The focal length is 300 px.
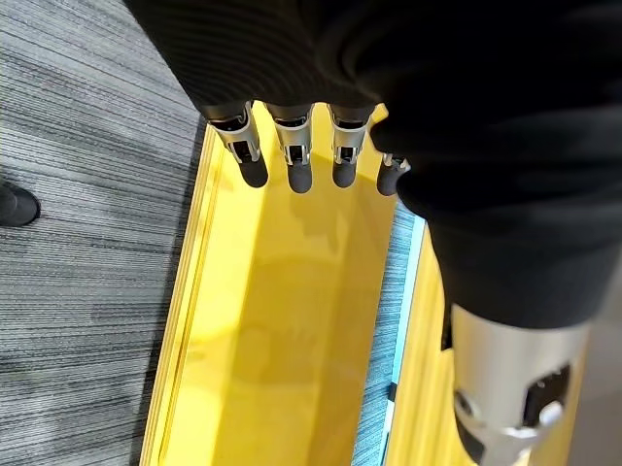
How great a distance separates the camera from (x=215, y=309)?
44.3cm

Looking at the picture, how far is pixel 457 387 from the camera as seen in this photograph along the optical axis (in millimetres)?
73

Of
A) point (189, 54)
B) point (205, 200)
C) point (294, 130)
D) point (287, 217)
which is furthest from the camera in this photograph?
point (287, 217)

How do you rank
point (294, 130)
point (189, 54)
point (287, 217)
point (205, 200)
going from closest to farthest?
point (189, 54) < point (294, 130) < point (205, 200) < point (287, 217)

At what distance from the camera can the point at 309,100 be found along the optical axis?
0.278 ft

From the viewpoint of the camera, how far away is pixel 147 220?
25.51 inches

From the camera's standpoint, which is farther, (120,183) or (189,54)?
(120,183)

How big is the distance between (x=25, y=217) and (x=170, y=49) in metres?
0.62

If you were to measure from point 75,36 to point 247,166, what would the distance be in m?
0.68

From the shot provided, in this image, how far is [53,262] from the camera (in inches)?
21.43

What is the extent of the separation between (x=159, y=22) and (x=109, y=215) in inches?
25.94

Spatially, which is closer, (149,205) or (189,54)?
(189,54)

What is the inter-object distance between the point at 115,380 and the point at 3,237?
324 millimetres

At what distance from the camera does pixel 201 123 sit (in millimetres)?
730

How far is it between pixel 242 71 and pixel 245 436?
53.9 centimetres

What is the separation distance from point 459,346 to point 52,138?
72.2cm

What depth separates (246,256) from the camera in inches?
19.00

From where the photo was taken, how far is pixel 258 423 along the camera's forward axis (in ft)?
1.64

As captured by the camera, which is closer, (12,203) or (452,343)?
(452,343)

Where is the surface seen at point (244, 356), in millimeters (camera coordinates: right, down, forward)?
(-115, 167, 478)

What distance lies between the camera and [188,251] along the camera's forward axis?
43.7 cm

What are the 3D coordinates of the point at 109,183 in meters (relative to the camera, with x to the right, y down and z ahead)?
(-0.409, -0.131, 0.600)

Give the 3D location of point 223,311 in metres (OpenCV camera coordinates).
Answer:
(-0.141, 0.090, 0.452)
